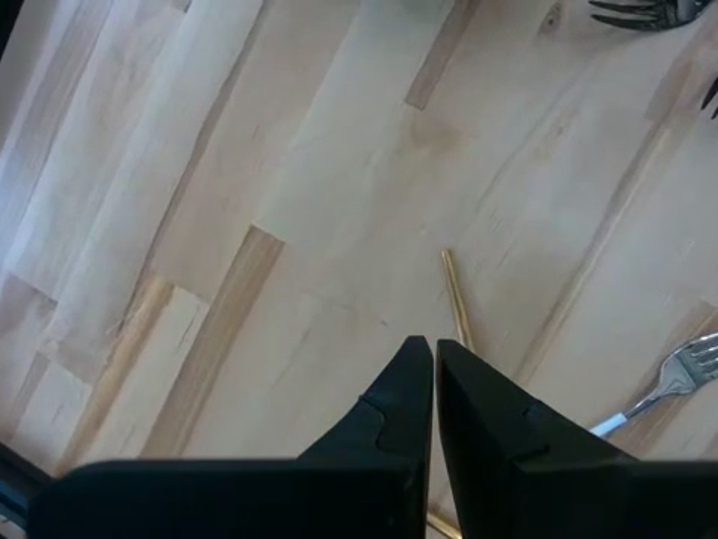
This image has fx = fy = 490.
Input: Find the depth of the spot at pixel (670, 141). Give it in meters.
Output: 0.225 m
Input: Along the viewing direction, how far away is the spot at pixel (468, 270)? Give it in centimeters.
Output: 25.0 cm
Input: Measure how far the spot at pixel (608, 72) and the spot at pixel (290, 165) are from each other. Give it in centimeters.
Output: 16.8 cm
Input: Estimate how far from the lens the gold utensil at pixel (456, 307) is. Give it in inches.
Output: 9.9 in
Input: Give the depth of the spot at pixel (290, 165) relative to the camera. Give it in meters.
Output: 0.267 m
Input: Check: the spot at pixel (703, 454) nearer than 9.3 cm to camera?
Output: no
